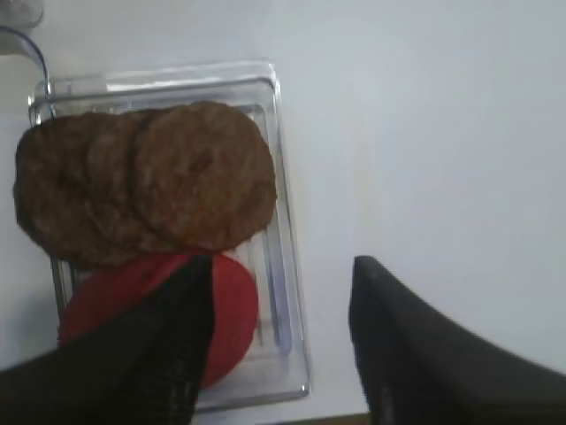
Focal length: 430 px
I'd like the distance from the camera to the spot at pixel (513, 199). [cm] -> 31 cm
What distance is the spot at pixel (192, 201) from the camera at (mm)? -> 241 mm
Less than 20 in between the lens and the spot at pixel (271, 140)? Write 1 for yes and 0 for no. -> 1
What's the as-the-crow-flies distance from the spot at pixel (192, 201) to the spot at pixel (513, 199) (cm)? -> 22 cm
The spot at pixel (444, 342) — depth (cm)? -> 7 cm
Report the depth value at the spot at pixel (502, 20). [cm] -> 30 cm
